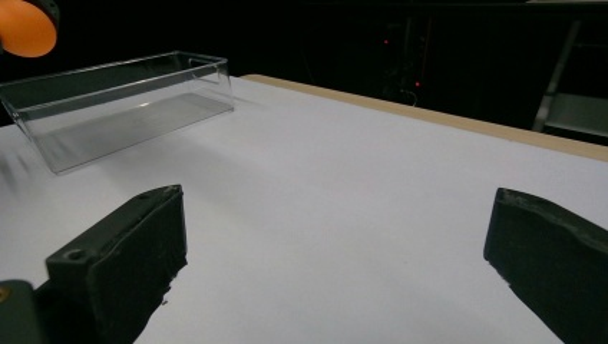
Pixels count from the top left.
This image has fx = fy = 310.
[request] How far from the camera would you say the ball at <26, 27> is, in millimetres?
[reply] 229 mm.
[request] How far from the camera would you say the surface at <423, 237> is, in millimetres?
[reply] 235 mm.
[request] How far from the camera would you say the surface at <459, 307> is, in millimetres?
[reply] 184 mm.
